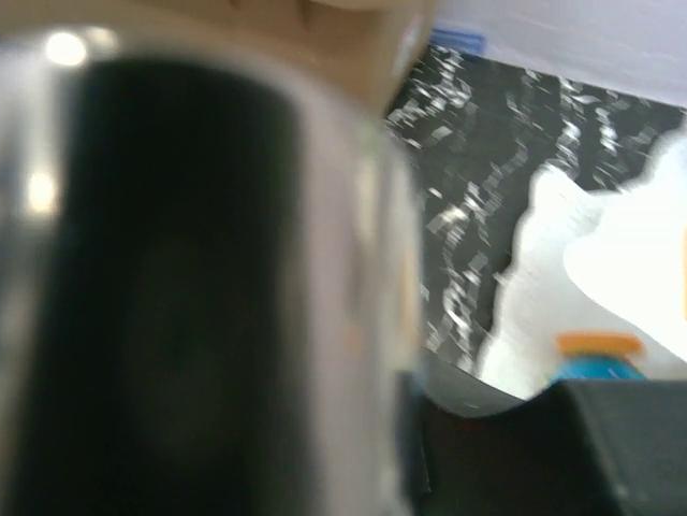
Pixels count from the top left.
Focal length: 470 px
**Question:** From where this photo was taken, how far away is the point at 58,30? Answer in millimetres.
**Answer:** 399 mm

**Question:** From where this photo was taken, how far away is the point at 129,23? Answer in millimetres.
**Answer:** 371 mm

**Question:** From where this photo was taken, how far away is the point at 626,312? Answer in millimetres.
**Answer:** 193 mm

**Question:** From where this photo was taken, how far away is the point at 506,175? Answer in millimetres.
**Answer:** 408 mm

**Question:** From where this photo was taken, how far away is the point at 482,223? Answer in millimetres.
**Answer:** 380 mm

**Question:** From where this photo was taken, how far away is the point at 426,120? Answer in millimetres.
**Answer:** 439 mm

